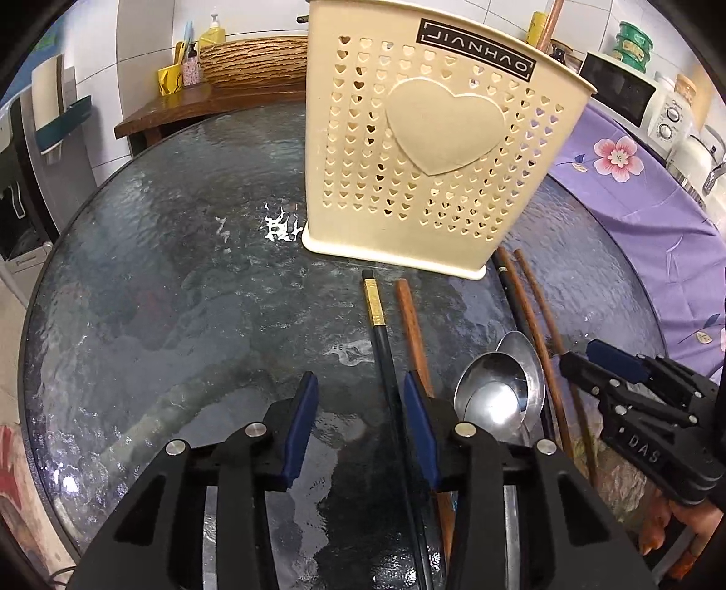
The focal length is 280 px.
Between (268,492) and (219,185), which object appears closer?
(268,492)

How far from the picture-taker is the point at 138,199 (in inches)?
7.86

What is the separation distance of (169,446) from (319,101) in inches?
5.76

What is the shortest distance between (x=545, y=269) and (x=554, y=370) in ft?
0.355

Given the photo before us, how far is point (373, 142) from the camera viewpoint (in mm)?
117

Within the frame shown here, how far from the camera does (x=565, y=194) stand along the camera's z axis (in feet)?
1.234

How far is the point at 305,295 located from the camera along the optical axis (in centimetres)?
16.2

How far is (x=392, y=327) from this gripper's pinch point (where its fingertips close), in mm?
40

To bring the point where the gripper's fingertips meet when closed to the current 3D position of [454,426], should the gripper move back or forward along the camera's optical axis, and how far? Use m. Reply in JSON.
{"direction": "back", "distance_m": 0.052}

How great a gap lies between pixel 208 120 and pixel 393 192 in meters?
0.428

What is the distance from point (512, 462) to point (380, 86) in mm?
148

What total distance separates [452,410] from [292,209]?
186 mm

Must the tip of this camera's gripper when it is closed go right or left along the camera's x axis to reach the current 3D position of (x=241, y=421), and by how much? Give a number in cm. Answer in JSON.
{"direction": "left", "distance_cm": 5.7}

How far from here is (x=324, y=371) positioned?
0.449 ft

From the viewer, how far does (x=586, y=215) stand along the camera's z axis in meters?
0.347

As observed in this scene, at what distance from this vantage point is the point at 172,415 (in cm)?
10.8

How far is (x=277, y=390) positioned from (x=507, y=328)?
149 mm

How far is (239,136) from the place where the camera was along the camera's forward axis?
0.297m

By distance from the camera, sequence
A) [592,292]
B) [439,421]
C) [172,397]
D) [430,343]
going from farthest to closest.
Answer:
1. [592,292]
2. [430,343]
3. [172,397]
4. [439,421]

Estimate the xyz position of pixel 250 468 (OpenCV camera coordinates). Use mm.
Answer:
(-30, 44, 61)

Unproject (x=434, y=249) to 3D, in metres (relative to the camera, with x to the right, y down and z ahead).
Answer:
(0.046, -0.036, 0.172)

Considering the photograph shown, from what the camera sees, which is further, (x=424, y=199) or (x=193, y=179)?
(x=193, y=179)

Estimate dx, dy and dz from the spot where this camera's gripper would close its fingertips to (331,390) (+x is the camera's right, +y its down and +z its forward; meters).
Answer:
(-0.015, 0.007, 0.002)

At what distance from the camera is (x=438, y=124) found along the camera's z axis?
104 millimetres

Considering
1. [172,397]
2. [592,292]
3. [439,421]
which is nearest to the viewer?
[439,421]

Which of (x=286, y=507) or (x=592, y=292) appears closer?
(x=286, y=507)

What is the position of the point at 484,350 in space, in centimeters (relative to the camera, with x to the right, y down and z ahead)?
(7.5, 2.7, 15.8)
